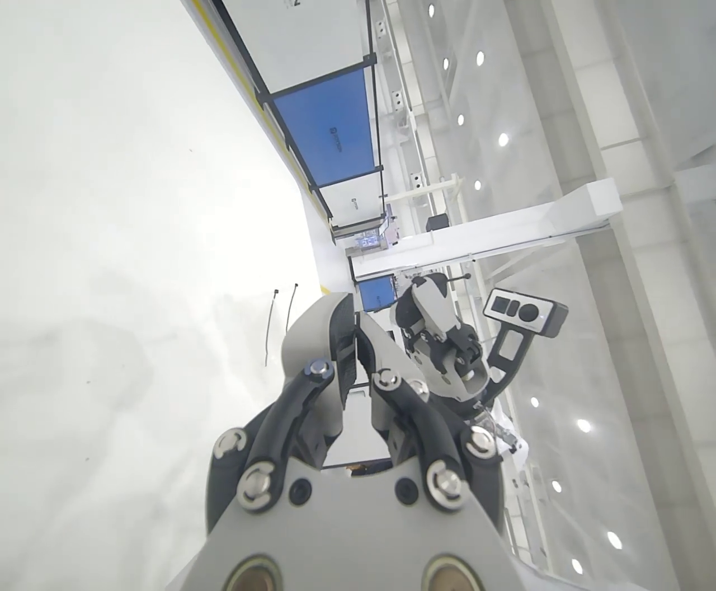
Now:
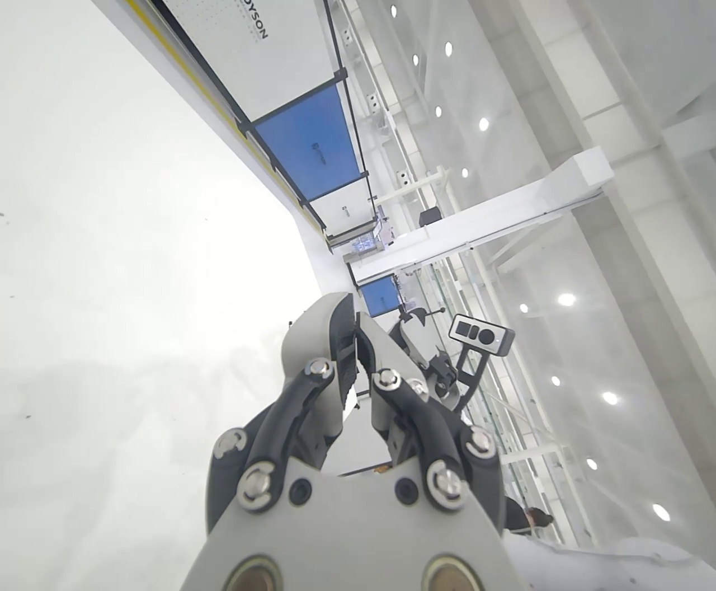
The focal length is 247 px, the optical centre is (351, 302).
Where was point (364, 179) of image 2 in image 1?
[378, 173]
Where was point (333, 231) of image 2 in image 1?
[339, 222]
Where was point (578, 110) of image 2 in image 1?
[597, 139]
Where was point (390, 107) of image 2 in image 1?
[413, 108]
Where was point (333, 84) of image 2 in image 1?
[360, 68]
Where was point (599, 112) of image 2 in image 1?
[618, 144]
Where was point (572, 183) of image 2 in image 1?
[581, 211]
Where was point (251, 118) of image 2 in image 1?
[271, 90]
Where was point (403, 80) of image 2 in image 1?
[431, 82]
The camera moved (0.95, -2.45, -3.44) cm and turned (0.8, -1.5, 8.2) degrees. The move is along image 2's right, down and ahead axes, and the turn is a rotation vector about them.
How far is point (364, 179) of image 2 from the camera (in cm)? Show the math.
In image 1: (378, 173)
Lens distortion: small
Corrected for the turn = (378, 173) rotated by (-0.8, 1.5, -8.2) degrees = (366, 174)
Disparity in y = 174 − 179 = -5 px, too small to triangulate
Depth by eye ≈ 243.2 cm
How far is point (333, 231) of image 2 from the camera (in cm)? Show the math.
In image 1: (339, 222)
Lens distortion: small
Corrected for the turn = (339, 222) rotated by (-0.8, 1.5, -8.2) degrees = (335, 228)
Disparity in y = 228 − 231 = -3 px, too small to triangulate
Depth by eye ≈ 314.2 cm
